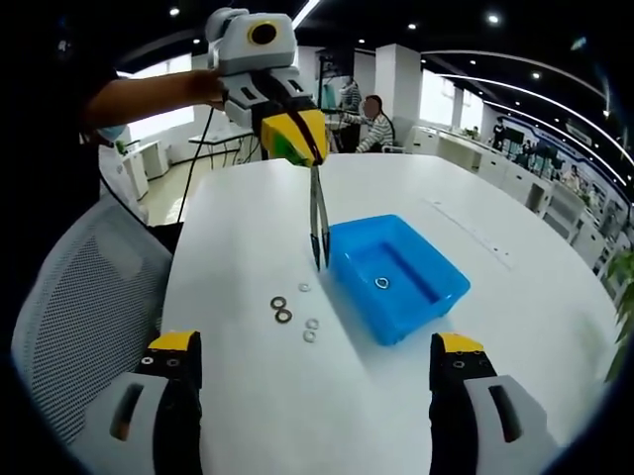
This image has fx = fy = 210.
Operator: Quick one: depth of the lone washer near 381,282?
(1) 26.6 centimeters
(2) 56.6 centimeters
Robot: 1
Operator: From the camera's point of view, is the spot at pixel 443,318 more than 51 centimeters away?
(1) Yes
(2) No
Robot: 2
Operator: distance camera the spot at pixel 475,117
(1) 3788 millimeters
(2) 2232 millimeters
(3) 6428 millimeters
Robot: 1
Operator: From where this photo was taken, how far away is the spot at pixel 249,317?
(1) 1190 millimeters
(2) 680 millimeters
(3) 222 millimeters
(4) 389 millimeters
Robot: 3
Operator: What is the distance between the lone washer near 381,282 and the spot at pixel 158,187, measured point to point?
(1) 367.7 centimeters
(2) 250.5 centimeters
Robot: 1
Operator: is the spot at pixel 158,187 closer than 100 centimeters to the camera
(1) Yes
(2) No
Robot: 2
